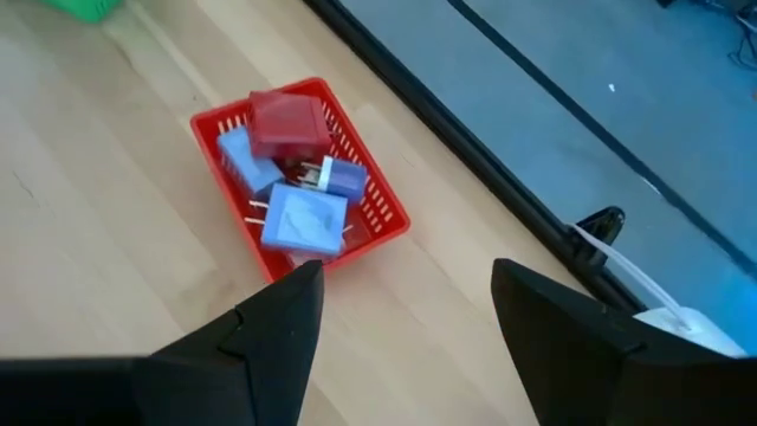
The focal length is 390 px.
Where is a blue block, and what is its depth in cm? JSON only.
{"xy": [305, 217], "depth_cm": 27.7}
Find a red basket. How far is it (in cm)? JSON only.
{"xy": [376, 217], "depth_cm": 32.5}
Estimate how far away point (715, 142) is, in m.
1.789
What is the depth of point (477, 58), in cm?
164.8
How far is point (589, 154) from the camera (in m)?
1.584
